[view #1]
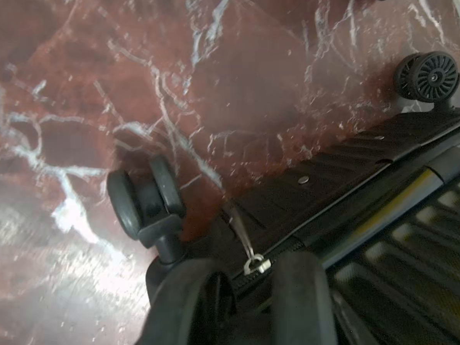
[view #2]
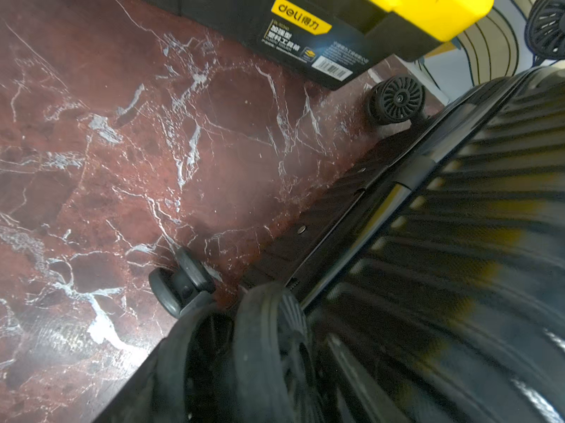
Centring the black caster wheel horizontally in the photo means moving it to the left.
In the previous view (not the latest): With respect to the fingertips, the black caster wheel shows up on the right side of the frame.
